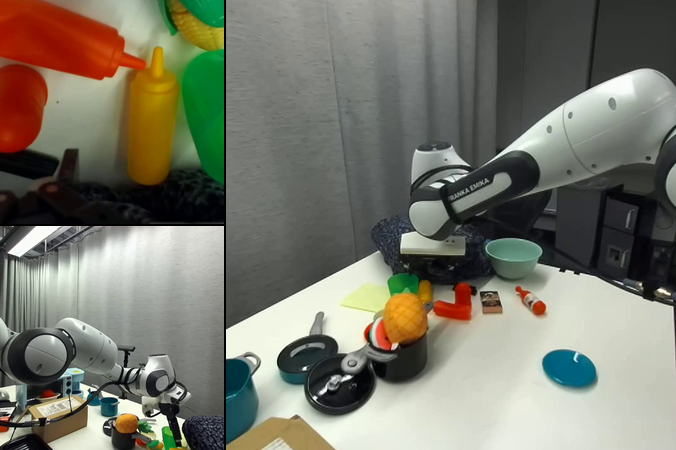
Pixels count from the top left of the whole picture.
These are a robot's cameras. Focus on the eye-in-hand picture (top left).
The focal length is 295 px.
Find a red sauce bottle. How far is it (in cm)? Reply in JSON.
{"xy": [46, 36], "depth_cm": 17.3}
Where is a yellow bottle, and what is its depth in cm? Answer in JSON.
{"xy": [151, 133], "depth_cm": 22.5}
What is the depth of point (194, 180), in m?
0.240
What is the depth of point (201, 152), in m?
0.189
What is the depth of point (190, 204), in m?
0.221
